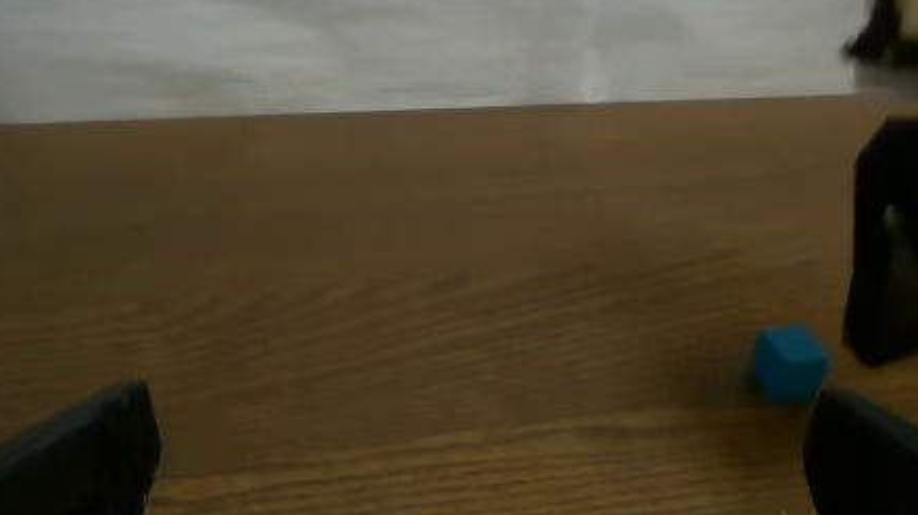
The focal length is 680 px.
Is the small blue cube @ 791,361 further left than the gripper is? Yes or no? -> No.
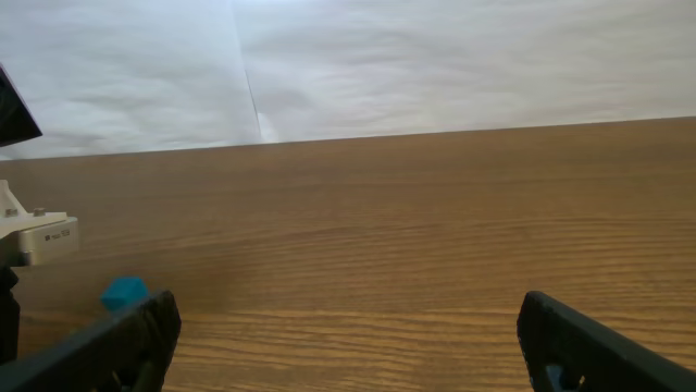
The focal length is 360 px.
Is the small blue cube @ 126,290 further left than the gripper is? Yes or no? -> Yes.
